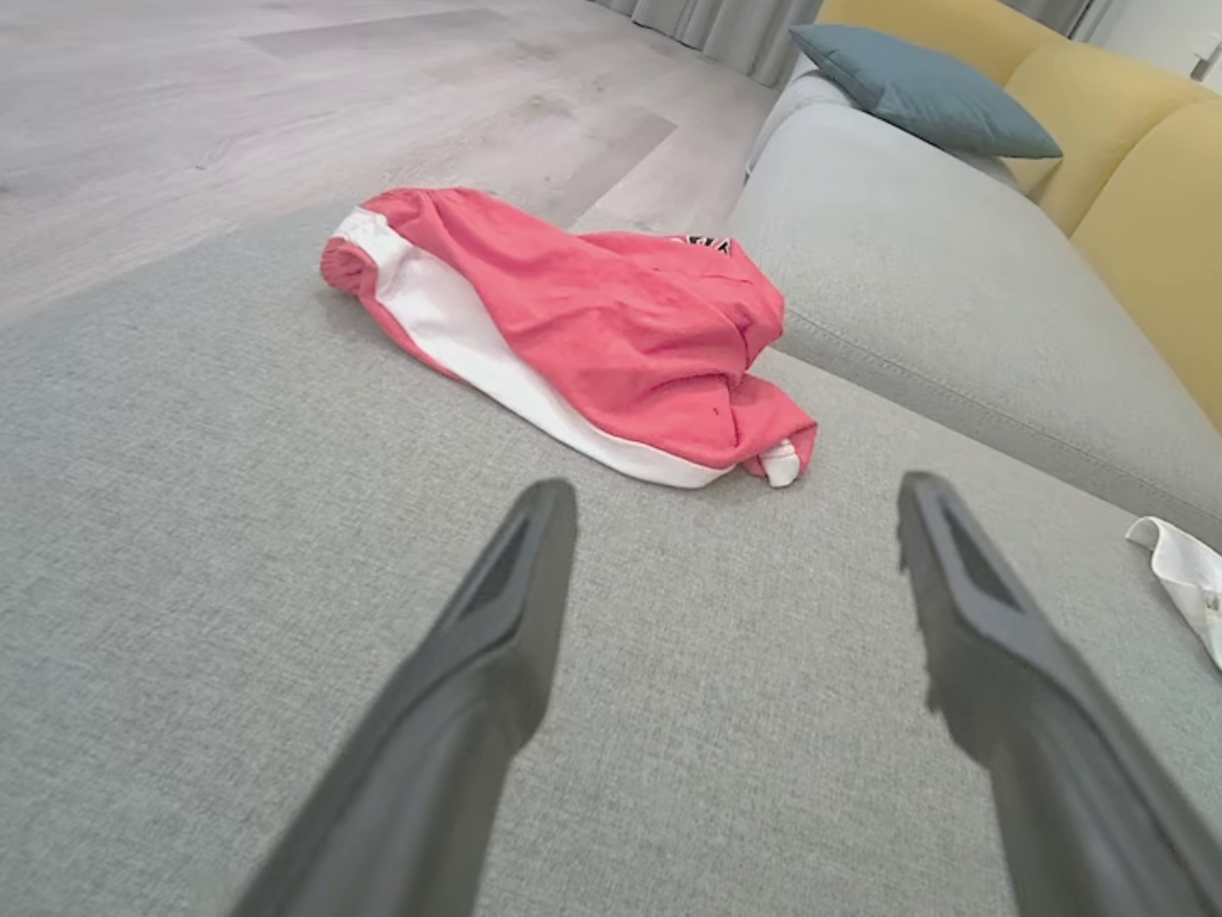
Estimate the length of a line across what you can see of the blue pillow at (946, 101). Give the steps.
Actual size ≈ 63.4 cm
Edge pixels: (797, 27), (1057, 157)
Size in pixels = √((1057 − 797)² + (157 − 27)²) = 291 px
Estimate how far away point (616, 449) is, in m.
0.322
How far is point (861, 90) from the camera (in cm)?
165.4
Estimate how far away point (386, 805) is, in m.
0.062
